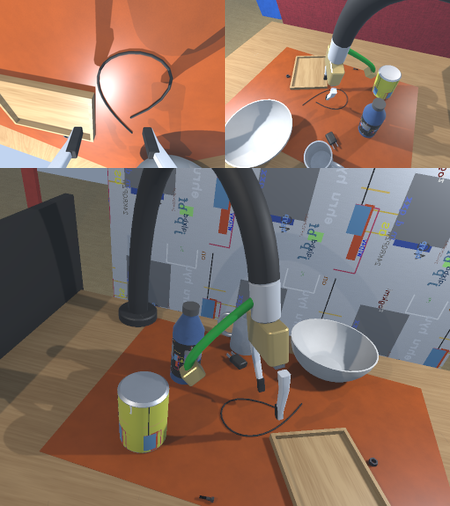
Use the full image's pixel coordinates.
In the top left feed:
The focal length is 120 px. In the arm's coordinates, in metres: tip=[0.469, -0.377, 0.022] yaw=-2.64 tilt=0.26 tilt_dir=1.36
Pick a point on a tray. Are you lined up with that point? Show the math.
Tray: at (44, 105)
Going straight down, the gripper lands at: (118, 98)
Error right in the picture: about -0.131 m
Error up in the picture: about -0.044 m
Picture right, in the arm's axes = (cos(yaw), sin(yaw)) = (cos(-2.64), sin(-2.64)) = (-0.877, -0.481)
Picture up, in the arm's axes = (-sin(yaw), cos(yaw)) = (0.481, -0.877)
Move = error right * picture right + error up * picture up = -0.131 * (-0.877, -0.481) + (-0.044) * (0.481, -0.877) = (0.094, 0.102) m
New position = tip + move = (0.469, -0.377) + (0.094, 0.102) = (0.563, -0.275) m
Distance to move = sqrt(0.094^2 + 0.102^2) = 0.139 m
Lined up (within 0.02 m)? 0.139 >= 0.02, so no
